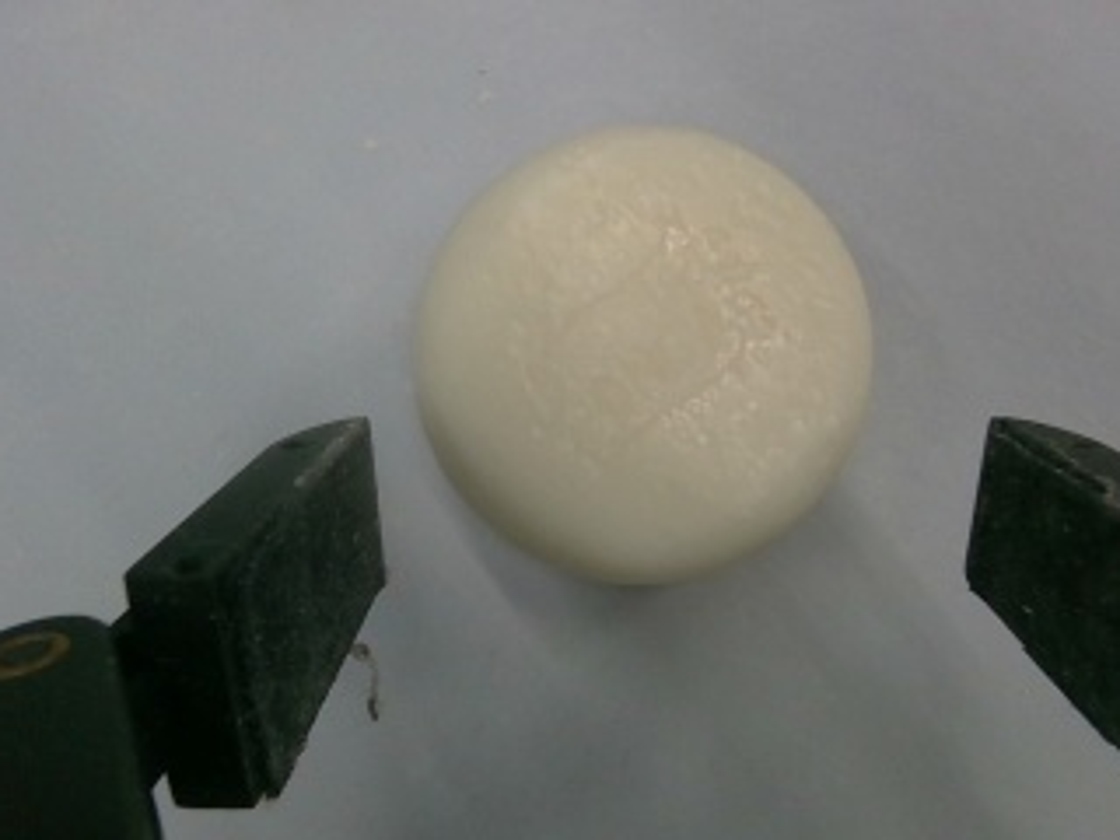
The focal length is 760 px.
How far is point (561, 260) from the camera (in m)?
0.101
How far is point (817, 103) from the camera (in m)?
0.137
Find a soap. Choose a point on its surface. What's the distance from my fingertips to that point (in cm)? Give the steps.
Where the fingertips would meet: at (675, 463), depth ~ 11.2 cm
Soap: at (645, 337), depth ~ 9.9 cm
Ahead = object depth - fingertip depth = 9.9 - 11.2 = -1.3 cm
Right of the fingertips ~ -0.5 cm
Down from the fingertips ~ -1.7 cm
Straight-line distance = sqrt(ahead**2 + right**2 + down**2) = sqrt((-1.3)**2 + (-0.5)**2 + (-1.7)**2) = 2.2 cm
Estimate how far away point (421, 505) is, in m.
0.129
